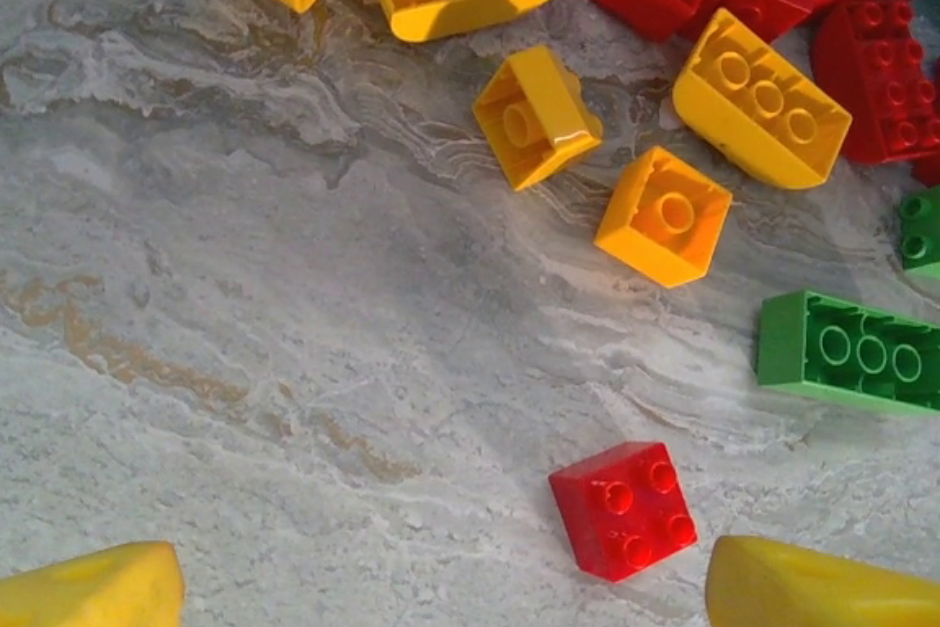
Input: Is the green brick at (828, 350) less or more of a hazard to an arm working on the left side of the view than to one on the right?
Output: less
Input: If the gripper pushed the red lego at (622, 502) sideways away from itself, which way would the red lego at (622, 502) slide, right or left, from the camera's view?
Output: right
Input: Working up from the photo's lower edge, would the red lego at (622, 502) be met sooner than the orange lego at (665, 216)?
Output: yes
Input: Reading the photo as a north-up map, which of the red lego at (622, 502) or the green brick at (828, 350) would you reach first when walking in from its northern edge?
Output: the green brick
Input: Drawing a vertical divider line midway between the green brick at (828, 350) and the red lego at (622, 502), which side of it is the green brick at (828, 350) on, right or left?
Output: right
